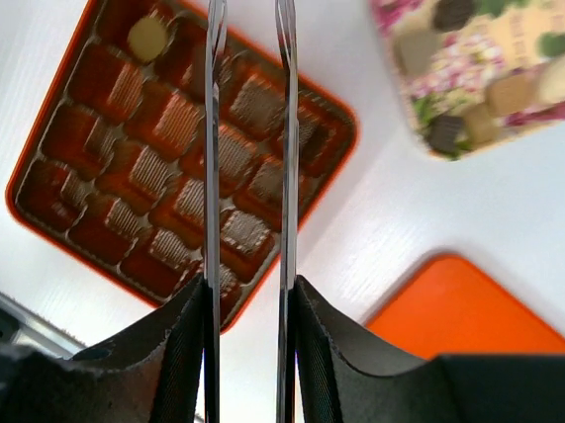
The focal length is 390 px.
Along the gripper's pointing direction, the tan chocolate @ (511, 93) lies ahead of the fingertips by 6.1 inches.
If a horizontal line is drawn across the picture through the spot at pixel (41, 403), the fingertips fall above it.
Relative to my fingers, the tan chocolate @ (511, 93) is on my right.
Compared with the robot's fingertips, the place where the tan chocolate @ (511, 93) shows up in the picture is higher.
